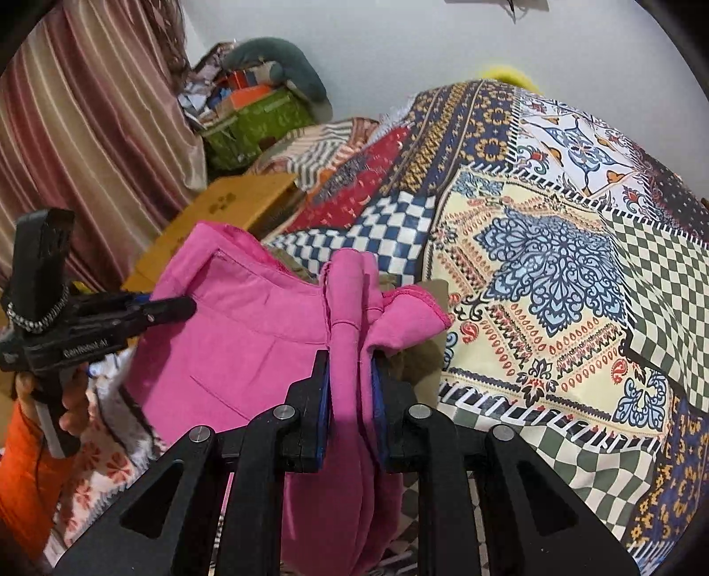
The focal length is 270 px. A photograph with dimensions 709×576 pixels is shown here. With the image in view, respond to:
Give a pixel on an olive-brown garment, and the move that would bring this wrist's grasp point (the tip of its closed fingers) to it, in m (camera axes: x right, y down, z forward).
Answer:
(421, 359), offset (0.048, 0.005, 0.041)

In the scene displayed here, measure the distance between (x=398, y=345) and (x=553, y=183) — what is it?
0.874 feet

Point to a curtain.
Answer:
(80, 133)

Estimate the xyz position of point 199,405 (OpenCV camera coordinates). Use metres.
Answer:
(-0.097, 0.073, 0.152)

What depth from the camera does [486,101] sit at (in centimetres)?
28.8

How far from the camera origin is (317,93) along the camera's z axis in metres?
1.105

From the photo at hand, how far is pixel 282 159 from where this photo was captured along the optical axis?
0.666 meters

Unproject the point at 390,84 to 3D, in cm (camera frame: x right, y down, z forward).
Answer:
(20.0, -96.1, 97.0)

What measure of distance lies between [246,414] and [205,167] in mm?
1516

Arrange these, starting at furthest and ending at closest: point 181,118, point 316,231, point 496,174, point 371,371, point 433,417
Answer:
point 181,118
point 316,231
point 496,174
point 371,371
point 433,417

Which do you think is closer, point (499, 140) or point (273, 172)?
point (499, 140)

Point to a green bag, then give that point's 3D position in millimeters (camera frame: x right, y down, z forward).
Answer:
[257,124], at (-409, -784, 1038)

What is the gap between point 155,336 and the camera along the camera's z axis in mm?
183

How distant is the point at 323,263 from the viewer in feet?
0.942

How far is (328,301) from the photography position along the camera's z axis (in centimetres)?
13.1

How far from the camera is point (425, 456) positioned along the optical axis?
6.3 cm

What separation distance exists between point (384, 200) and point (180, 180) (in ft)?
4.622

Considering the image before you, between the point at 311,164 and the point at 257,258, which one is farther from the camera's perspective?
the point at 311,164

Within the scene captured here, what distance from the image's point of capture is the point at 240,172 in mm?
1298

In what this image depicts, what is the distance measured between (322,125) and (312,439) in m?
0.885

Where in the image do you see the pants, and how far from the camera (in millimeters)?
(248, 336), 174 millimeters
